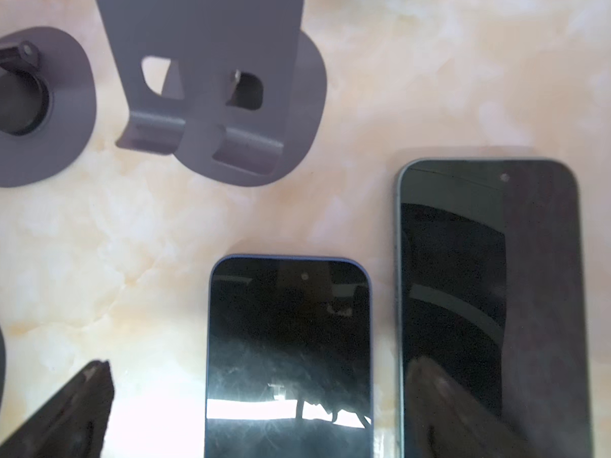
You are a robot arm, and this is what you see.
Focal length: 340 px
For someone being photographed and looking back at this camera, is the empty purple stand at pixel x=205, y=12 on their right or left?
=> right
From the camera's view, does putting your hand on the right side of the blue phone at pixel x=289, y=370 and pushing move the blue phone at pixel x=289, y=370 toward the larger flat phone at pixel x=489, y=302?
=> no
If the picture were rotated 90 degrees to the right, would the larger flat phone at pixel x=489, y=302 sit below or above the blue phone at pixel x=289, y=370?
=> below
Imagine wiping the image blank with a sideways stroke beginning at the left border. Does the empty purple stand at pixel x=205, y=12 vanish ahead of the centre point?
=> yes
